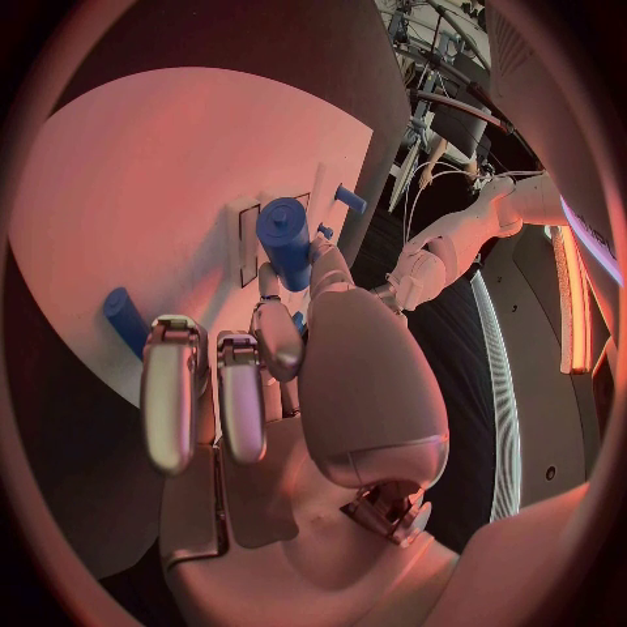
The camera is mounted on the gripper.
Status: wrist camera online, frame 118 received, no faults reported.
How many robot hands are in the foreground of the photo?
Just one.

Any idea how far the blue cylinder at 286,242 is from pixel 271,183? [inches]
2.1 in

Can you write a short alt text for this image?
A wrist camera view of a robotic hand with a blue cylindrical part over a pale work surface under reddish light.

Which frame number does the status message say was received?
The status message says frame 118 was received.

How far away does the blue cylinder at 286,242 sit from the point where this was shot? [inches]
4.0 in

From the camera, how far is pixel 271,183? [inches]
4.8 in

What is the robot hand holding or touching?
It is gripping a blue cylinder between its thumb and a finger.

